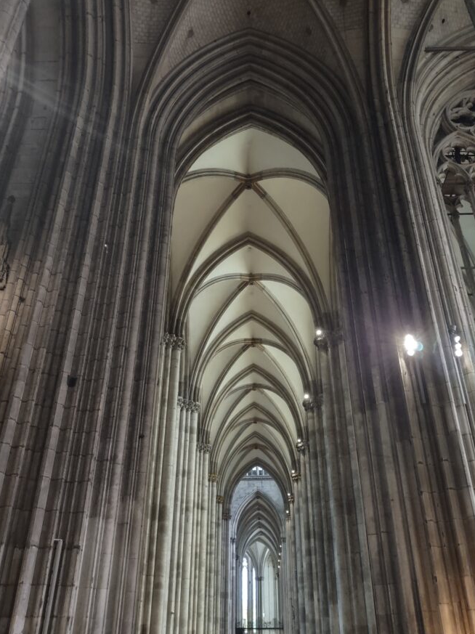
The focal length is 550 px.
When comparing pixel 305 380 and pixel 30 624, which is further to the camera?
pixel 305 380

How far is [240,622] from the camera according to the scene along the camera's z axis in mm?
44862

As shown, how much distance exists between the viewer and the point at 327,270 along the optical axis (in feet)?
55.9

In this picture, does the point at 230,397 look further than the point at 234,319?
Yes

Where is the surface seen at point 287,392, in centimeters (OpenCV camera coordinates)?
(239, 356, 2608)

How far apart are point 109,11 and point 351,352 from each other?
790 centimetres

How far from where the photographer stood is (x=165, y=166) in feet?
37.2

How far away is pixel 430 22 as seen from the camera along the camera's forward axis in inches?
438

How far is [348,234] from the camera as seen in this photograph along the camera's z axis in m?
10.5

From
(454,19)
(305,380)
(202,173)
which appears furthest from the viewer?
(305,380)

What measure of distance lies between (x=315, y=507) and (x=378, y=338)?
41.4ft

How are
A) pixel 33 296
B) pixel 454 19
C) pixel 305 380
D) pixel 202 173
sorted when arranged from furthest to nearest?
1. pixel 305 380
2. pixel 202 173
3. pixel 454 19
4. pixel 33 296

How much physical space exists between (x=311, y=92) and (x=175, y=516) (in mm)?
13045

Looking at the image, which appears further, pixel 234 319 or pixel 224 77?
pixel 234 319

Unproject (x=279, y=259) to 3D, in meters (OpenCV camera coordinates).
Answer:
(1.36, -1.88, 17.87)

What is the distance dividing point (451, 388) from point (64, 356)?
5348 mm

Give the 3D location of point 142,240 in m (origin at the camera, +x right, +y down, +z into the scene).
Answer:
(-1.70, -1.37, 9.86)

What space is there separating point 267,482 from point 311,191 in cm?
3107

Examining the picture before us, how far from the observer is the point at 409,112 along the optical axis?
10800mm

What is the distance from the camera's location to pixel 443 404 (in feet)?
25.3

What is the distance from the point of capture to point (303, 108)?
12.3m

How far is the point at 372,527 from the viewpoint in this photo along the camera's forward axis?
27.8ft

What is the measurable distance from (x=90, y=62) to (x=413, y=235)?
21.9ft
